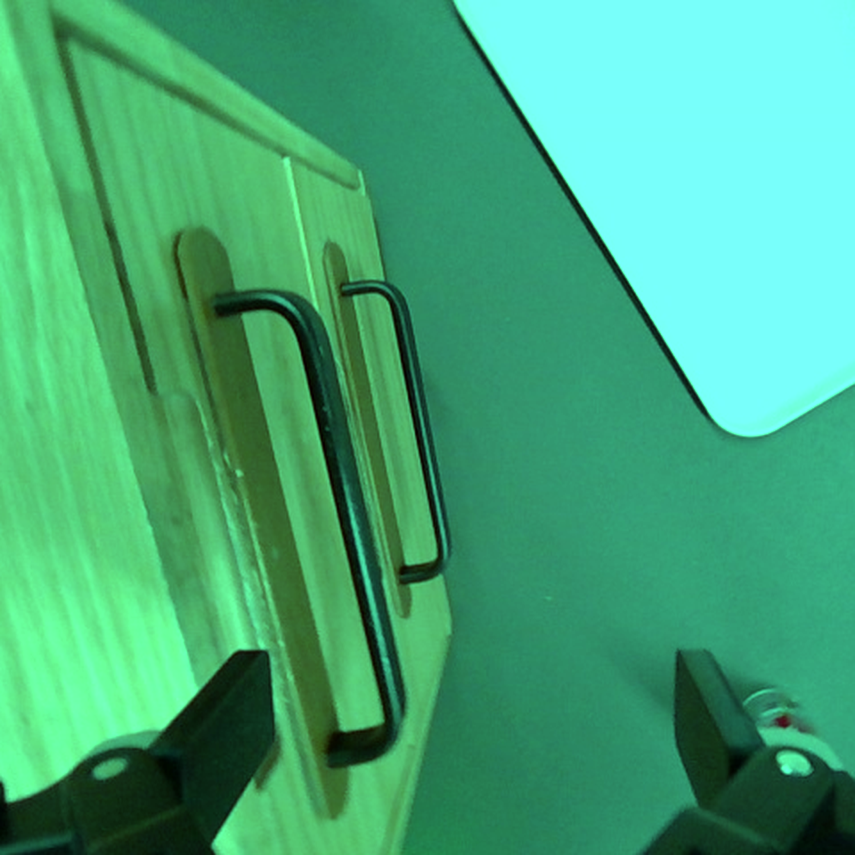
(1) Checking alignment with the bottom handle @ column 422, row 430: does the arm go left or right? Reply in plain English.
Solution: From what I can see, left.
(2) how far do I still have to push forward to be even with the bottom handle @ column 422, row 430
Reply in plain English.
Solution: 21.3cm more.
